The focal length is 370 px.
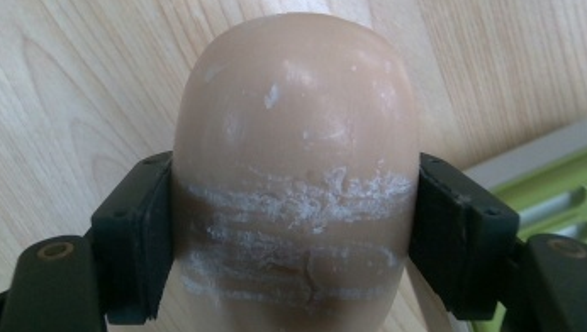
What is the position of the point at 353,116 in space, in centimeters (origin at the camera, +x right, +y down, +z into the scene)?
(1.1, -1.0, 7.2)

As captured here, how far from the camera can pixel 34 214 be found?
134 mm

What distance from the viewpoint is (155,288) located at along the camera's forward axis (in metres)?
0.072

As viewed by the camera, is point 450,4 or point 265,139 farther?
point 450,4

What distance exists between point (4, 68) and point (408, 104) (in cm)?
13.1

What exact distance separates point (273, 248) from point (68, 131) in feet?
0.321

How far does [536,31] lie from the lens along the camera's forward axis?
144 millimetres

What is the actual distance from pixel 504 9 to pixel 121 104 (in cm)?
14.4

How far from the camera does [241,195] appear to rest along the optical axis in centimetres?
7.3

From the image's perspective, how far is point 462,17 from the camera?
0.453 ft

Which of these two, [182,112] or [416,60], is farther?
[416,60]

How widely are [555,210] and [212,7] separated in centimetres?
15.6

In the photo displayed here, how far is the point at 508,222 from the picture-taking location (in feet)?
0.233

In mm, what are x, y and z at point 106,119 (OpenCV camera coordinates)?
(-68, -17, 129)

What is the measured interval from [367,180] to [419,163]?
0.078ft

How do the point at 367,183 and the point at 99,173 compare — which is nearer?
the point at 367,183

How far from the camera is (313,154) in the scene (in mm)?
71

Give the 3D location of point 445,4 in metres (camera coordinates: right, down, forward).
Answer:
(0.054, -0.058, 0.136)

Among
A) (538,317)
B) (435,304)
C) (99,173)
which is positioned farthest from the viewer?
(435,304)

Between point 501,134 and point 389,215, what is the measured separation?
0.101 metres

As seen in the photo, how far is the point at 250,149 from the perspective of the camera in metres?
0.071

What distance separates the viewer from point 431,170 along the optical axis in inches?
3.50

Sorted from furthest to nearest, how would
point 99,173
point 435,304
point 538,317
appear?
point 435,304, point 99,173, point 538,317
